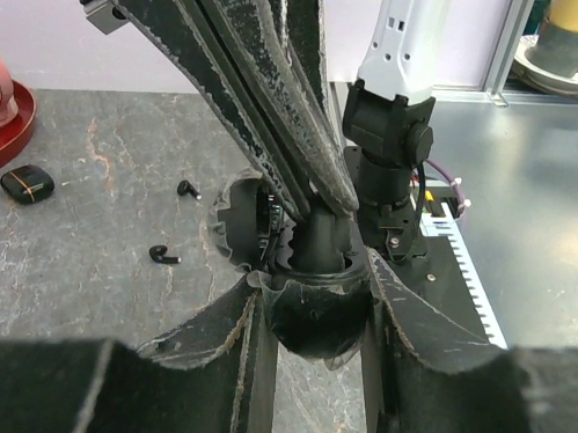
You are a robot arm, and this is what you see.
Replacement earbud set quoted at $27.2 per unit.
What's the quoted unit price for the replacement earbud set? $27.2
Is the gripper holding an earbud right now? No, both are on the table.
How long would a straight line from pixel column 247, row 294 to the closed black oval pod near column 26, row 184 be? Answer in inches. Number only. 19.4
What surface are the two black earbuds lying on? the grey speckled tabletop
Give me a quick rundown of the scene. A black gripper reaches over a grey speckled table where two black earbuds and a small black case lie apart. A white and black robot arm stands on a dark base at the right, with cables near it. A red dish with something pinkish on it is at the left edge, and there's a pale wall behind.
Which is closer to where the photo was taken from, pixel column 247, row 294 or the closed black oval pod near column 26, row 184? pixel column 247, row 294
